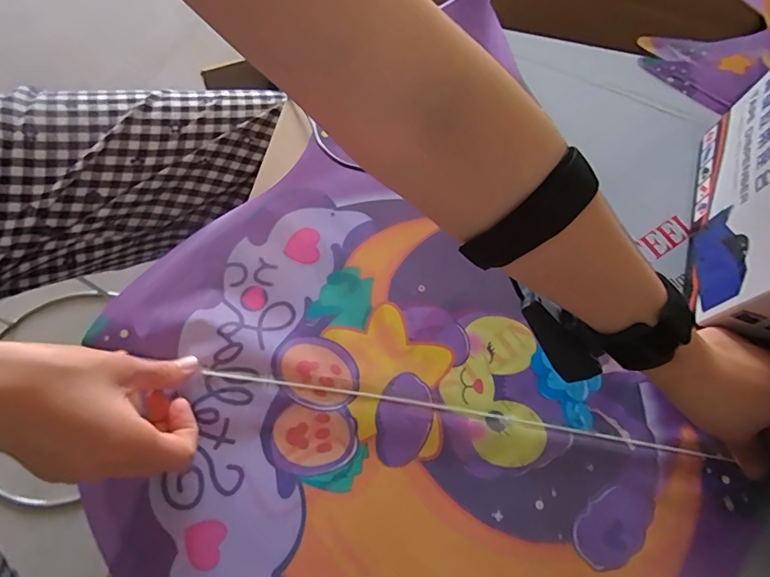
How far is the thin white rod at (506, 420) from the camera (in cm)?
33.1
